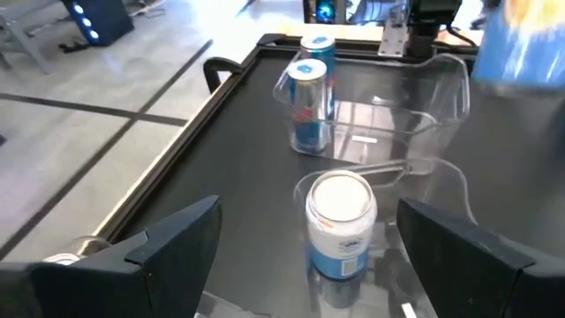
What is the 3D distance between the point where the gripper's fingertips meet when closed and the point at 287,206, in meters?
0.301

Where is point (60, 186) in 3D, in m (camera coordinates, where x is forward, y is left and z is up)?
(1.671, 1.330, -0.149)

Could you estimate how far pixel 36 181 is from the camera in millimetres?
1721

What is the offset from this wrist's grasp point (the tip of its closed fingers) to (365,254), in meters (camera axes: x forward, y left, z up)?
(0.186, -0.072, -0.077)

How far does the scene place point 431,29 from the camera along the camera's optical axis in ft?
1.824

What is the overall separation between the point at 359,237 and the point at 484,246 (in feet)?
0.641

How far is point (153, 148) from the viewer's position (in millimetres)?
1807

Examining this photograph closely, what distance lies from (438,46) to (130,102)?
86.85 inches

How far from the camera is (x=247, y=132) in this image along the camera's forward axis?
52.5cm

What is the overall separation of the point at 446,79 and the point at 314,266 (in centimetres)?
34.7

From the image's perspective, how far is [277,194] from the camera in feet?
1.387

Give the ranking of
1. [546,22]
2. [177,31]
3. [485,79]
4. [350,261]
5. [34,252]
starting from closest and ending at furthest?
[546,22], [485,79], [350,261], [34,252], [177,31]

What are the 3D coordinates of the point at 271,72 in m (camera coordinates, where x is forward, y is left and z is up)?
(0.654, 0.032, 0.203)

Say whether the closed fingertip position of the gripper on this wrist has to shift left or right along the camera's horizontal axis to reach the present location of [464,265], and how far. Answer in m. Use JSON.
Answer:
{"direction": "right", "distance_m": 0.035}

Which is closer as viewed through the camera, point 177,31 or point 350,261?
point 350,261

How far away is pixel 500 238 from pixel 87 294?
90mm

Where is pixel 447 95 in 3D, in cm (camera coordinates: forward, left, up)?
(44.3, -25.2, 10.3)

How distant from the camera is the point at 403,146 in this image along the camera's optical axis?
0.449 metres

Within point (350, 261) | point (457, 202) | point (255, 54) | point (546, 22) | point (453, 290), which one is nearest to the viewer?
point (453, 290)

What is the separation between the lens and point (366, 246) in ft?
0.930

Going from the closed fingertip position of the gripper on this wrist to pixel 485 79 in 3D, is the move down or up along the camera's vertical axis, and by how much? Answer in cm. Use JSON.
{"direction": "up", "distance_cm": 7.7}

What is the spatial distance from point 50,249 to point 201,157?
142.0 cm

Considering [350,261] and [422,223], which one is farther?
[350,261]

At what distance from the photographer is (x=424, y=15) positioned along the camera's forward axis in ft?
1.732

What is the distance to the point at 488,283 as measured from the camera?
6.5 cm

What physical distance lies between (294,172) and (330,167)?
0.187 ft

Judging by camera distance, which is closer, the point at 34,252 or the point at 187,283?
the point at 187,283
